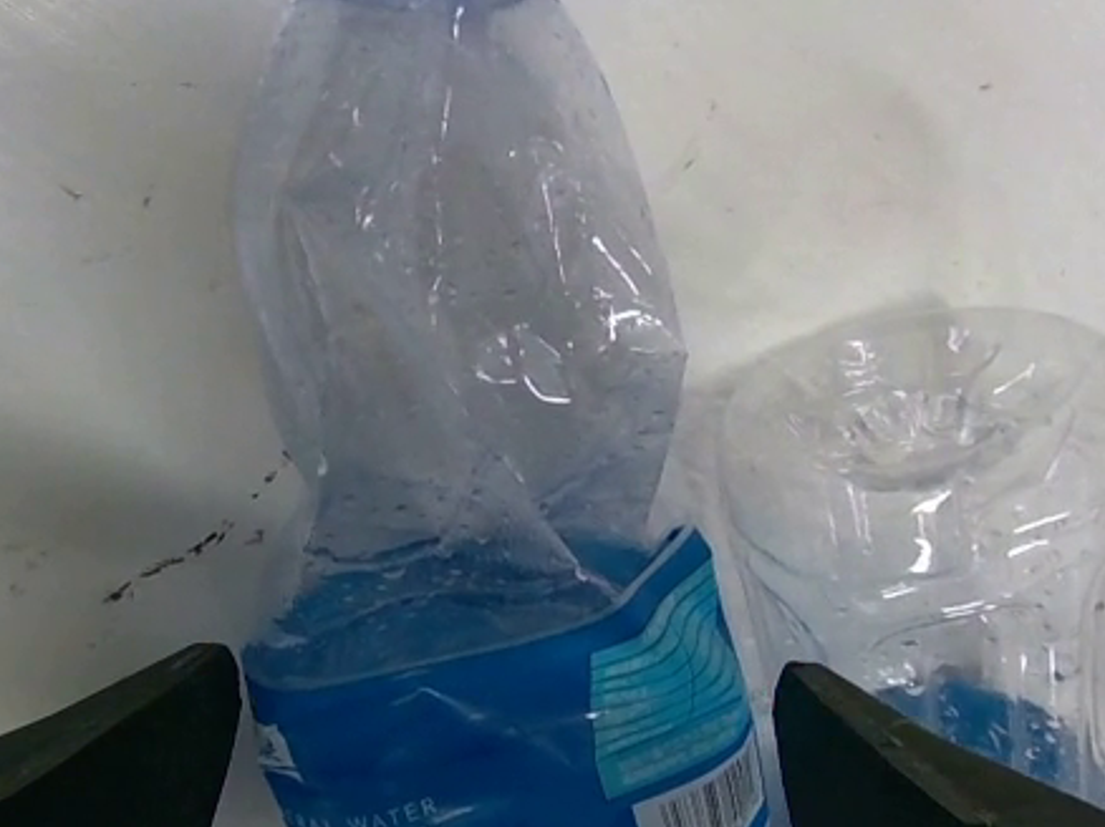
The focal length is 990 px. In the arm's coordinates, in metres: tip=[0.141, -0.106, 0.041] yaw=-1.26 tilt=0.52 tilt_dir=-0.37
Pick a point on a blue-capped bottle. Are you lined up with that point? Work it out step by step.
Blue-capped bottle: pixel (508, 755)
Where the gripper would land: (499, 674)
Error right in the image ≈ -0.001 m
Error up in the image ≈ -0.010 m
Image right, in the arm's axes = (cos(yaw), sin(yaw)) = (cos(-1.26), sin(-1.26)) = (0.306, -0.952)
Image up, in the arm's axes = (-sin(yaw), cos(yaw)) = (0.952, 0.306)
Move = error right × image right + error up × image up = -0.001 × (0.306, -0.952) + (-0.010) × (0.952, 0.306) = (-0.010, -0.002) m
New position = tip + move = (0.141, -0.106) + (-0.010, -0.002) = (0.131, -0.108) m
Distance to move = √((-0.010)² + (-0.002)²) = 0.010 m
Lined up (within 0.02 m)? 0.010 < 0.02, so yes
